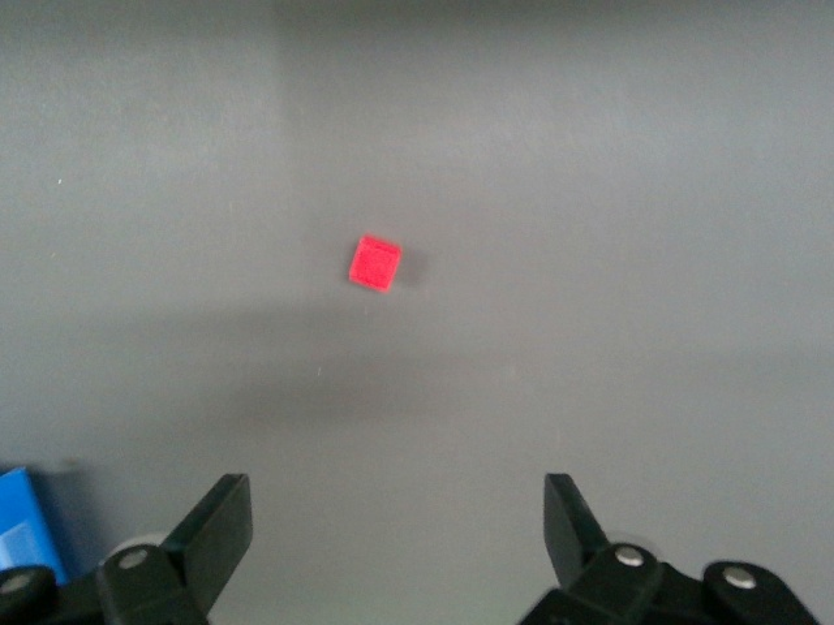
- From this photo, how wide is the red cube at (x=374, y=263)? (Unit: cm) Roughly is fine.
- About 4 cm
- Quick one: depth of the red cube at (x=374, y=263)? (Unit: cm) Roughly is fine.
- About 45 cm
